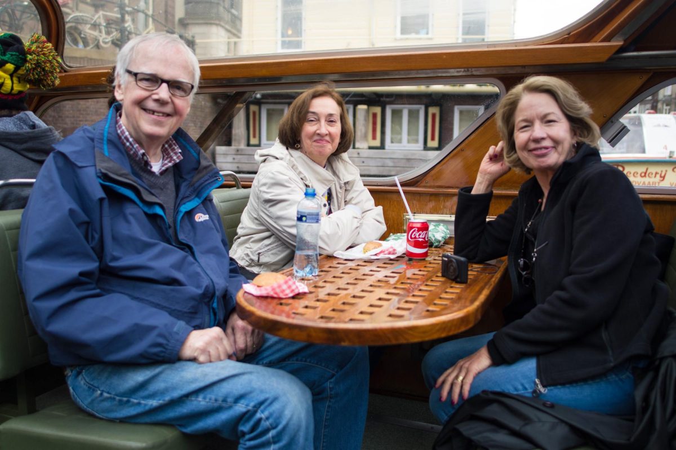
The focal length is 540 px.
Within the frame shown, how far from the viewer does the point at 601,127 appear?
275 centimetres

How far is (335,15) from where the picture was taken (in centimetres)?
320

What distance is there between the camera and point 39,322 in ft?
4.68

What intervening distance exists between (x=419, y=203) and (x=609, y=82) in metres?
1.13

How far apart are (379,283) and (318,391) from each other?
0.43 meters

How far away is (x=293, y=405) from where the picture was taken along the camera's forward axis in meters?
1.48

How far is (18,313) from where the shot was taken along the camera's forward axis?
5.40 feet

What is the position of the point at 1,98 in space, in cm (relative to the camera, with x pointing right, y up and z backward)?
(-148, 56, -236)

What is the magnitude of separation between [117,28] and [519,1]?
2.93 meters

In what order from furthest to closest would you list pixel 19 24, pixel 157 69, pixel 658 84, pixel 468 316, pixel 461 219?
pixel 19 24 > pixel 658 84 > pixel 461 219 > pixel 157 69 > pixel 468 316

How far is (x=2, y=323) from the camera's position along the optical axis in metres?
1.60

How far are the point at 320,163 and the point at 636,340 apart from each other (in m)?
1.64

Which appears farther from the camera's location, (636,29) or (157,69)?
(636,29)

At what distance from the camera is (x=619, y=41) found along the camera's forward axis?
2.57 meters

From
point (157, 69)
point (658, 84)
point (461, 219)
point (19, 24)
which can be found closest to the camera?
point (157, 69)

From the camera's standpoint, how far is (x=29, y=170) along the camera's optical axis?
223 centimetres

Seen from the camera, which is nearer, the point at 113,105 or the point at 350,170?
the point at 113,105

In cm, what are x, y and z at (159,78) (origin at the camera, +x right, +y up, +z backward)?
(-59, 49, -178)

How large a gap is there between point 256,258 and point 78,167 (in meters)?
1.05

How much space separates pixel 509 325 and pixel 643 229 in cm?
47

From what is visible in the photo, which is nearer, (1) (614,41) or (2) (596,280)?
(2) (596,280)

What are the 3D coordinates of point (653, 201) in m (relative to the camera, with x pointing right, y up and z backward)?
(1.54, 0.12, -2.62)

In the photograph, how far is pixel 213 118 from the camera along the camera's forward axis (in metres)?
3.57
